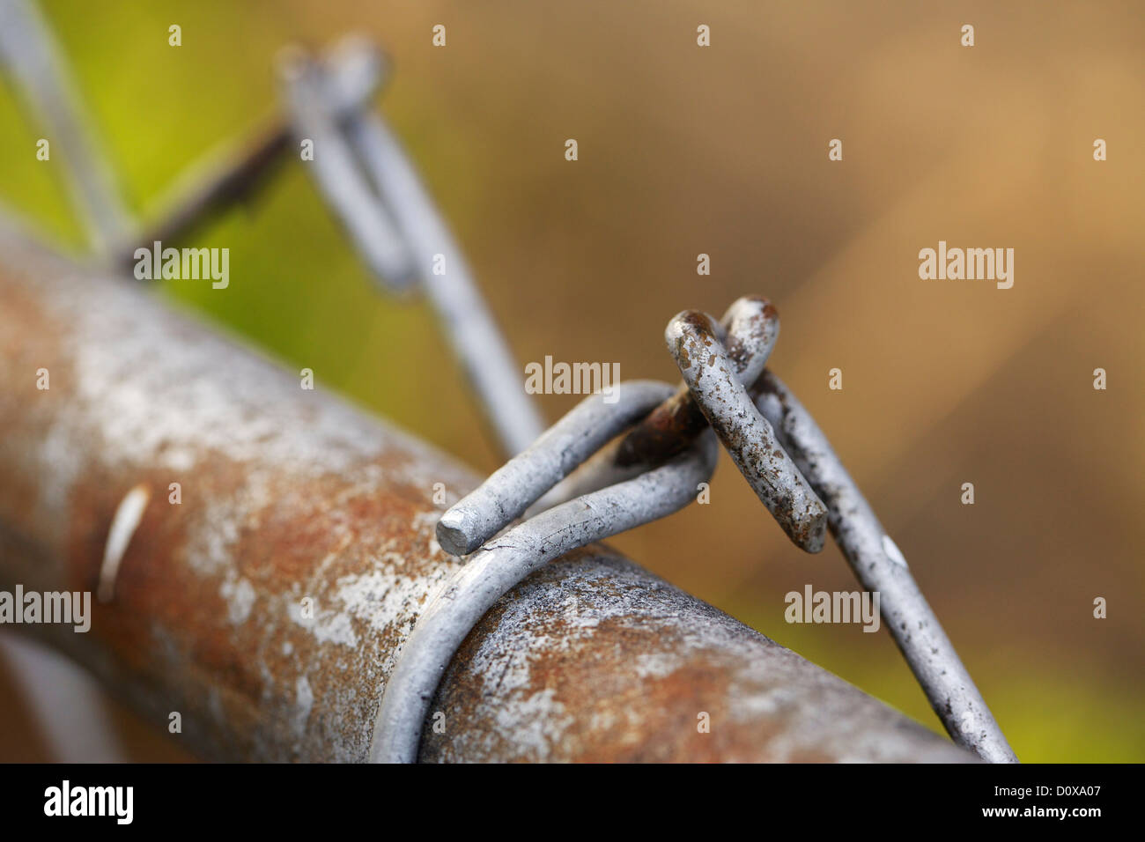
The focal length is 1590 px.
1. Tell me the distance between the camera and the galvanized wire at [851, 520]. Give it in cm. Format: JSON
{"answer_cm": 12.3}
